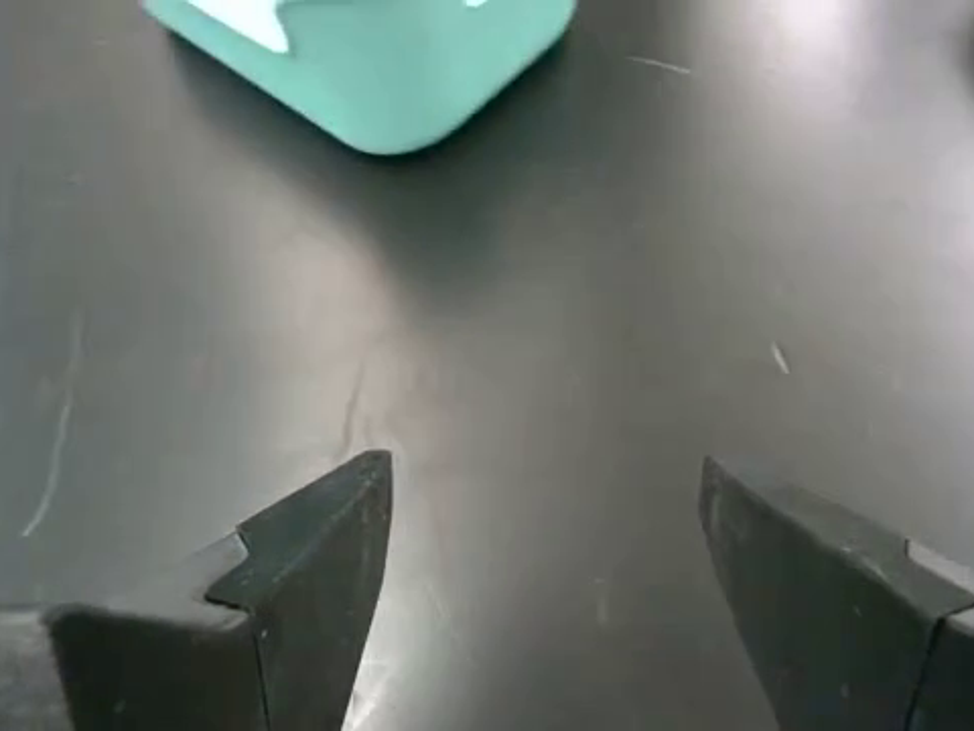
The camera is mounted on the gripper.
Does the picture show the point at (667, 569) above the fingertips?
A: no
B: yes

A

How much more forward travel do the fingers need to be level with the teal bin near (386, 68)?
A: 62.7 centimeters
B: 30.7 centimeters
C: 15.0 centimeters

C

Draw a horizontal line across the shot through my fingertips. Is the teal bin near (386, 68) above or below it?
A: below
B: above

B

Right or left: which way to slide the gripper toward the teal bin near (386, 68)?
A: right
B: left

B

